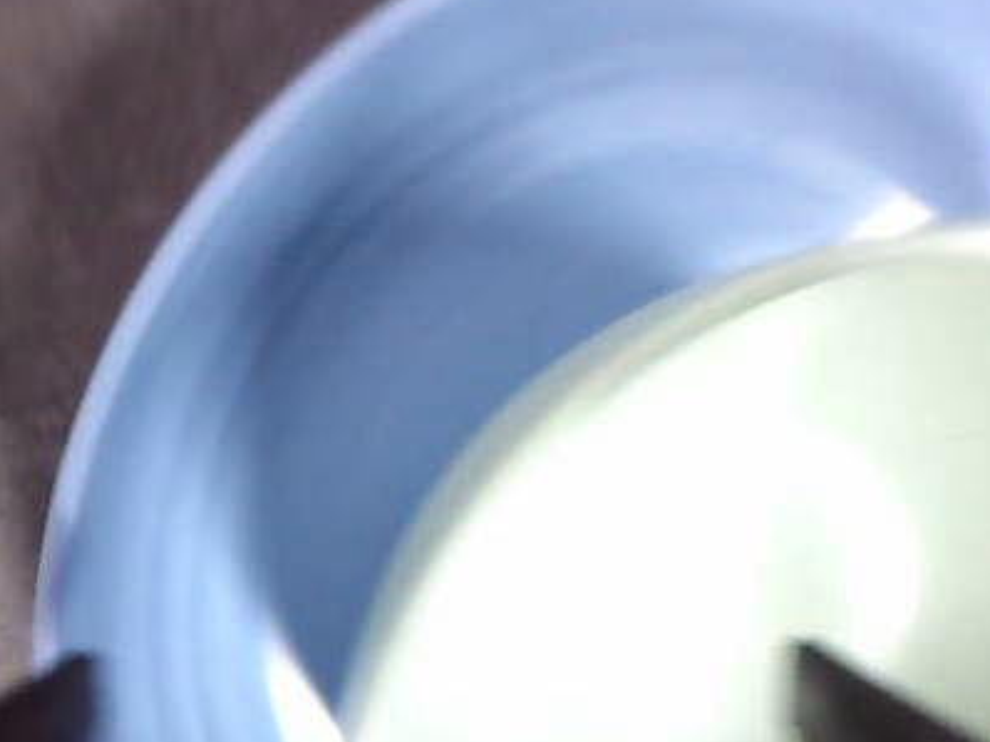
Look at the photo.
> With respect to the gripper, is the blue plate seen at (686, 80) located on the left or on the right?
right
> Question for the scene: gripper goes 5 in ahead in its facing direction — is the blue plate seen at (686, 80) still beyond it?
no
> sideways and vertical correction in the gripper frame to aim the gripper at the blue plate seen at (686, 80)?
right 1.3 in, then up 2.3 in
